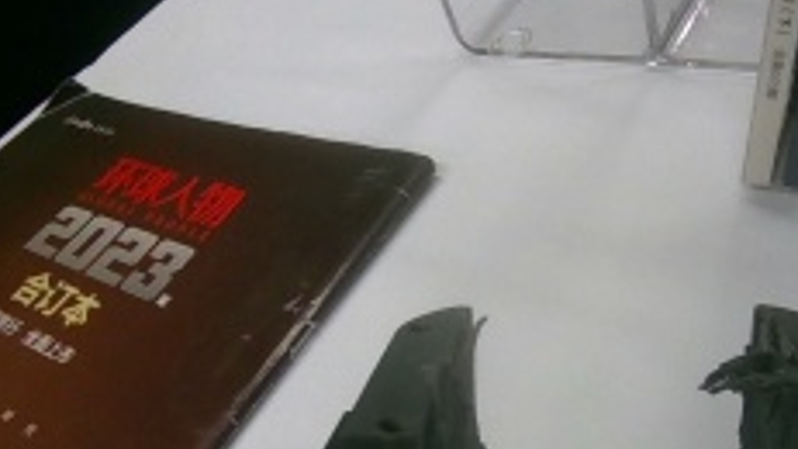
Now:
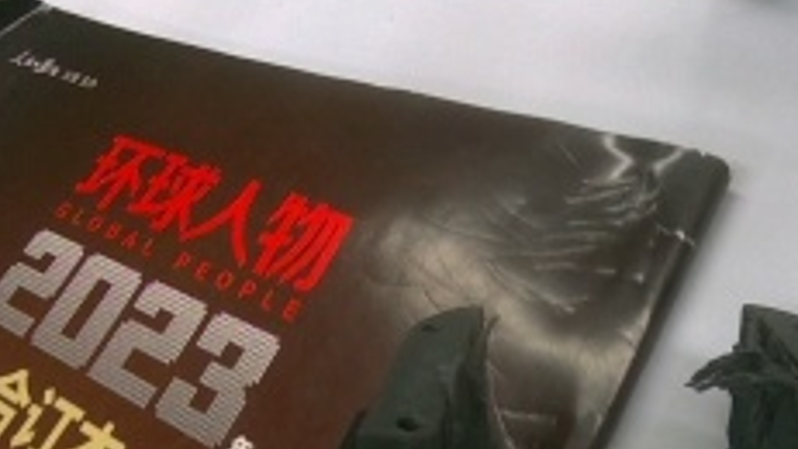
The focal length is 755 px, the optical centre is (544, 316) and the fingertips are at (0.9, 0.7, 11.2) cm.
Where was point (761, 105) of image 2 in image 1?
[774, 286]
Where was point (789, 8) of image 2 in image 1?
[793, 218]
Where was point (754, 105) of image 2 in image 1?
[769, 286]
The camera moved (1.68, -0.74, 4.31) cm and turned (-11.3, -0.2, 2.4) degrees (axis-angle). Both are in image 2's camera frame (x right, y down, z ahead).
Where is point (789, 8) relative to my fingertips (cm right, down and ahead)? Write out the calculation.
Match in image 1: (793, 218)
Lens distortion: small
Without the rotation = (793, 218) rotated by (11.3, 0.2, -2.4) degrees = (800, 49)
Disparity in y = 49 − 8 = 41 px
Pixels from centre = 49 − 316 = -267 px
Depth = (focal length × move down − pixels from centre × move ahead) / disparity = (755 × (-0.74) − (-267) × 4.31) / 41 = (-558.7 − (-1150.77)) / 41 = 592.07 / 41 = 14.4 cm
Right of the camera = (x − centre x) × depth / focal length = (789 − 544) × 14.4 / 755 = 4.7 cm
Down from the camera = (y − centre y) × depth / focal length = (8 − 316) × 14.4 / 755 = -5.9 cm
From the fingertips = (right, down, depth) − fingertips = (4.7, -5.9, 14.4) − (0.9, 0.7, 11.2) = (3.8, -6.6, 3.2) cm
Is that point where the fingertips would close? no
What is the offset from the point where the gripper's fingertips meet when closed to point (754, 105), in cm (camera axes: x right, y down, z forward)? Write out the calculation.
Match in image 1: (769, 286)
Lens distortion: small
Without the rotation = (769, 286) rotated by (11.3, 0.2, -2.4) degrees = (774, 124)
Disparity in x = 774 − 754 = 20 px
Pixels from centre = 774 − 544 = 230 px
Depth = (focal length × move right − pixels from centre × move ahead) / disparity = (755 × 1.68 − 230 × 4.31) / 20 = (1268.4 − 991.3) / 20 = 277.1 / 20 = 13.9 cm
Right of the camera = (x − centre x) × depth / focal length = (754 − 544) × 13.9 / 755 = 3.9 cm
Down from the camera = (y − centre y) × depth / focal length = (105 − 316) × 13.9 / 755 = -3.9 cm
From the fingertips = (right, down, depth) − fingertips = (3.9, -3.9, 13.9) − (0.9, 0.7, 11.2) = (3.0, -4.6, 2.7) cm
Is that point where the fingertips would close? no
